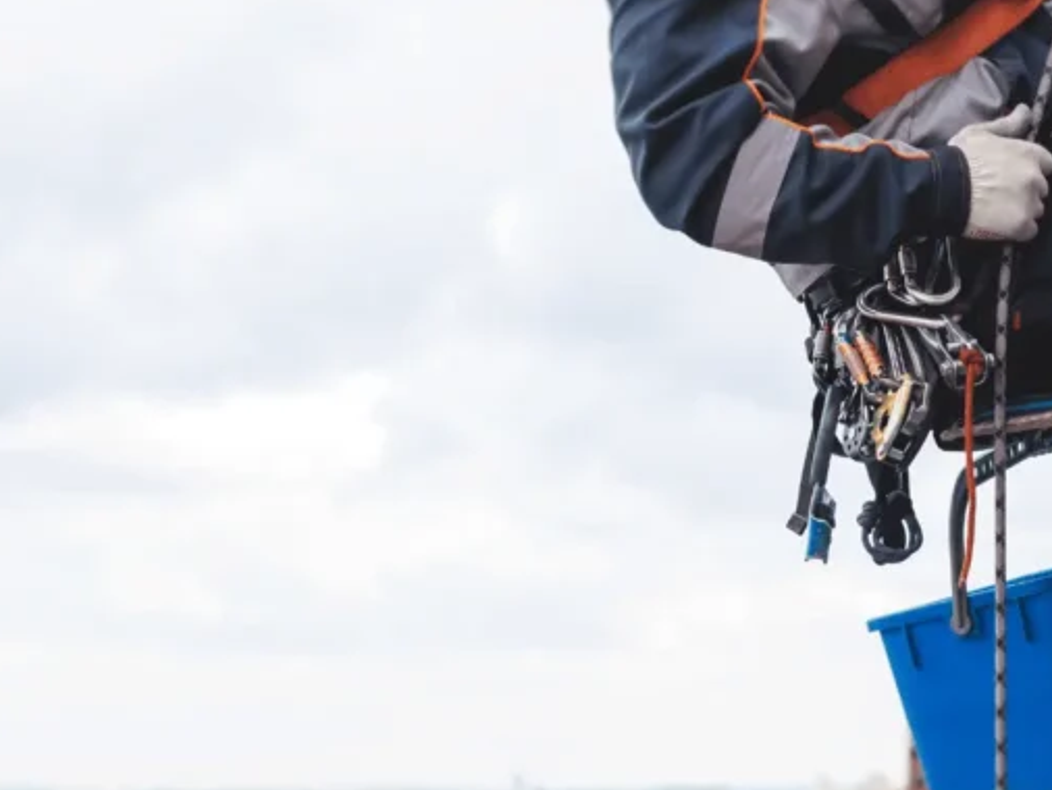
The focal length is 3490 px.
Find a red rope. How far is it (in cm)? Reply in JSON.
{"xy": [969, 481], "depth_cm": 390.5}
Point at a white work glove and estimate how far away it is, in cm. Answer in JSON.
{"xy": [1007, 177], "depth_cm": 379.5}
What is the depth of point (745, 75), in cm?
378.3
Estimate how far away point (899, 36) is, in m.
3.94
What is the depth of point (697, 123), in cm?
376.1
